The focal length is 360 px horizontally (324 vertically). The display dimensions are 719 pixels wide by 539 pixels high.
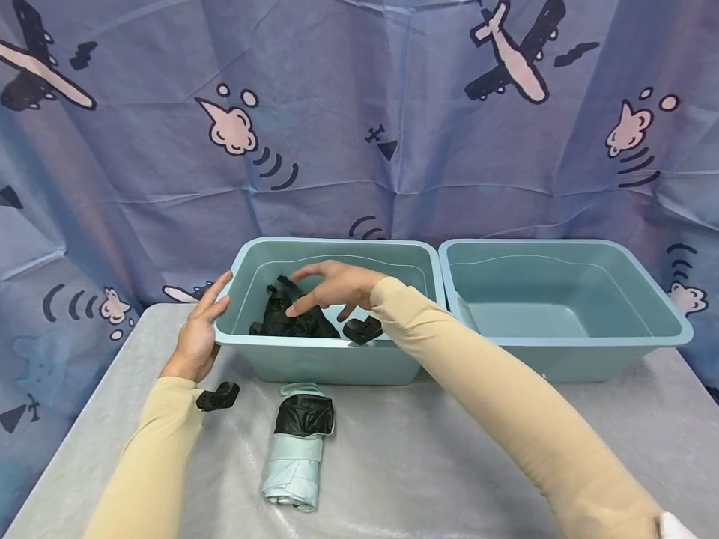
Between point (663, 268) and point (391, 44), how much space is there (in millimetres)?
630

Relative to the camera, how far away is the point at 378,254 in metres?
0.62

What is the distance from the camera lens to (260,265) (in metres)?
0.63

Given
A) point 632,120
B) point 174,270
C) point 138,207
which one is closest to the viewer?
point 632,120

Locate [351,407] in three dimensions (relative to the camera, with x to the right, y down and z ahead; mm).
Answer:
(-12, 242, 566)

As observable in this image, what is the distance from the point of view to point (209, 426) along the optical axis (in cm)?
55.5

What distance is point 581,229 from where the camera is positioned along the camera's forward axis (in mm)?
613

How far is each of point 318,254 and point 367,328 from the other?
274 mm

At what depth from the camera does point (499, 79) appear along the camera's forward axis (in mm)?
471

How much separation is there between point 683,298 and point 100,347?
1019mm

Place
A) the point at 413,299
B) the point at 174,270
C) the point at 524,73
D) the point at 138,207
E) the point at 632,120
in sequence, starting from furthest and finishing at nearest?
the point at 174,270, the point at 138,207, the point at 632,120, the point at 524,73, the point at 413,299

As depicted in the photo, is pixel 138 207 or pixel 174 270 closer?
pixel 138 207

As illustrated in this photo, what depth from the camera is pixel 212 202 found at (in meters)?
0.62

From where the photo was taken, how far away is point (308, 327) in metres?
0.58

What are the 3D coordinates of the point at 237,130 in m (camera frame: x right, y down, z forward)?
(-0.176, -0.222, 0.528)

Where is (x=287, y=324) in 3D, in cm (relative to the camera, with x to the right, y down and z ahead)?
(-12.1, 10.3, 61.7)

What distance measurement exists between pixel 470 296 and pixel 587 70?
18.93 inches

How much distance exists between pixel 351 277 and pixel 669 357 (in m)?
0.62

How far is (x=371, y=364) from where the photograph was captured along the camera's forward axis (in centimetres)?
57.7

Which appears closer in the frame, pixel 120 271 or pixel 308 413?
pixel 308 413

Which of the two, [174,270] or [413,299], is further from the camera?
[174,270]

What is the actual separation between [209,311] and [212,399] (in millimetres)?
121

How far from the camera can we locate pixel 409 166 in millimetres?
525
